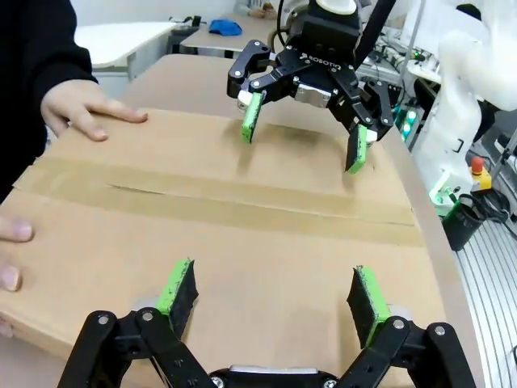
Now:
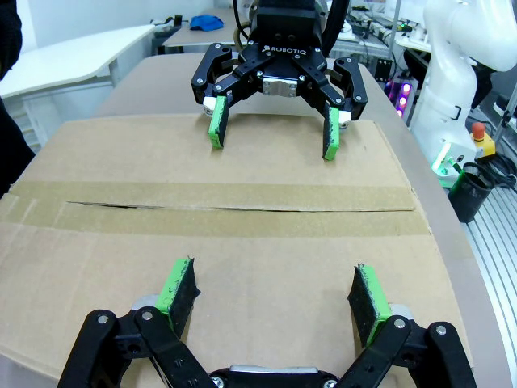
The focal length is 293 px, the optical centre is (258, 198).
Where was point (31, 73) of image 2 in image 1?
hidden
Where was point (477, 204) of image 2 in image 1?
[468, 234]
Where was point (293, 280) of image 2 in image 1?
[308, 272]
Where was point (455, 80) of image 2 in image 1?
[460, 114]
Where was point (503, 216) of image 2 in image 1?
[492, 248]
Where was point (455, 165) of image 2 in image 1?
[451, 195]
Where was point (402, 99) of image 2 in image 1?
[406, 125]
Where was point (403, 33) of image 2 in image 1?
[416, 62]
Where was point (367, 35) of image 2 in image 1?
[381, 59]
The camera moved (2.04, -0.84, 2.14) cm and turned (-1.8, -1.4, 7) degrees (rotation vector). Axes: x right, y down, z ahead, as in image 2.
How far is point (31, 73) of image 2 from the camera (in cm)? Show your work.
Match in image 1: hidden, so can't triangulate
Depth by eye ≈ 77.2 cm
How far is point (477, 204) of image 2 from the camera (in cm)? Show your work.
Match in image 1: (468, 234)
Lens distortion: too large to triangulate
Depth by eye ≈ 47.5 cm
